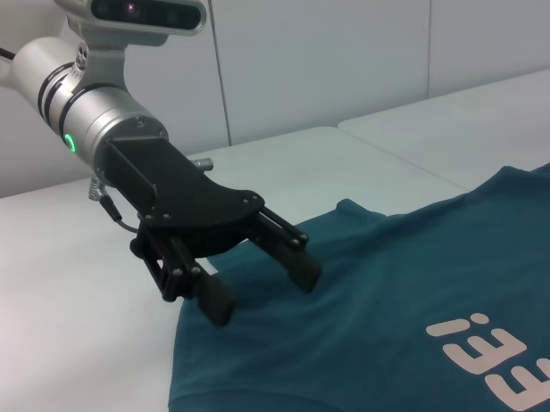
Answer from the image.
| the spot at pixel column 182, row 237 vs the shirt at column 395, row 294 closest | spot at pixel column 182, row 237 |
